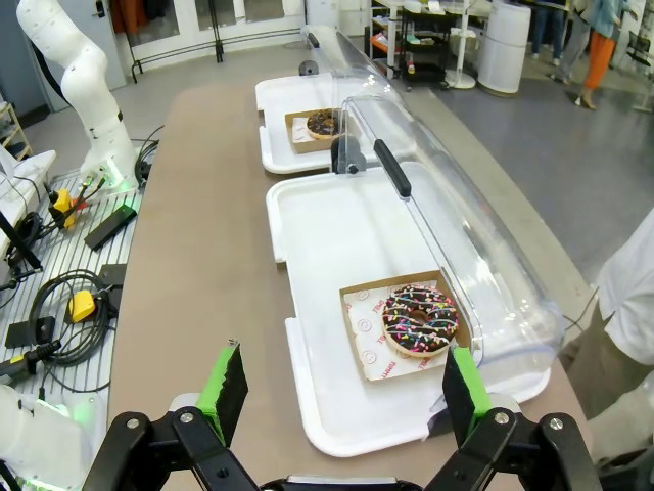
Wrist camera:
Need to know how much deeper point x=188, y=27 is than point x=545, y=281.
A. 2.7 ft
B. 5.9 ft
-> B.
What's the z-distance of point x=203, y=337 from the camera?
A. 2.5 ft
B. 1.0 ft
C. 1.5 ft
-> C.
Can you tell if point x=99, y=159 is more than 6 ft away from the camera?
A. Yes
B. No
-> B.
